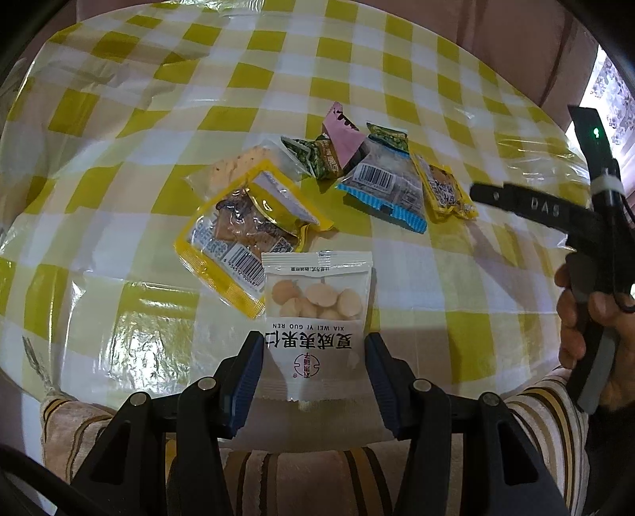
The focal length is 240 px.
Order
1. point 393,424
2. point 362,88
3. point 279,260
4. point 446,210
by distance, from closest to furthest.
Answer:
point 393,424 → point 279,260 → point 446,210 → point 362,88

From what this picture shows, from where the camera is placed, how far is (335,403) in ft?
0.40

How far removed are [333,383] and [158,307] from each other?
107 mm

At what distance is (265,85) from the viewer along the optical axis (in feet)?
0.81

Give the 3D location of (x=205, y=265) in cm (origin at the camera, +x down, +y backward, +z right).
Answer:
(-0.4, -13.6, -6.4)

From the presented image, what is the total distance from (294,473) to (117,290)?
0.14m

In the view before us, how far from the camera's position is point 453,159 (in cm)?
26.3

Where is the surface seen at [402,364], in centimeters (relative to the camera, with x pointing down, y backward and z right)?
(3.6, -8.7, 3.4)

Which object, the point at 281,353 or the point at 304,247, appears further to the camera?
the point at 304,247

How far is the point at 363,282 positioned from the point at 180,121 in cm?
24.5

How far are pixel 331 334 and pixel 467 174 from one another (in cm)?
28.7

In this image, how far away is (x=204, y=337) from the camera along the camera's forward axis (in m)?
0.12

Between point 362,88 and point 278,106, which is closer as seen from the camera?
point 278,106

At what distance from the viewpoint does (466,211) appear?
0.21m

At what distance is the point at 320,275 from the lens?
0.12 metres

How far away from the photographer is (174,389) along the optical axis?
0.11 meters

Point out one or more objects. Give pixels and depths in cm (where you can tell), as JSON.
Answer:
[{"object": "yellow-and-white checked cloth", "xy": [357, 59]}, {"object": "barcode", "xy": [245, 266], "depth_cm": 14.1}, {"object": "green packet", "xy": [313, 156], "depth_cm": 17.8}, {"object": "striped sleeve", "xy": [551, 417]}, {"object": "clear cracker packet", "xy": [238, 165]}, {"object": "striped cushion", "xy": [278, 468], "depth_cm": 8.4}]

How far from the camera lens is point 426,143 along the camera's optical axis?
264mm
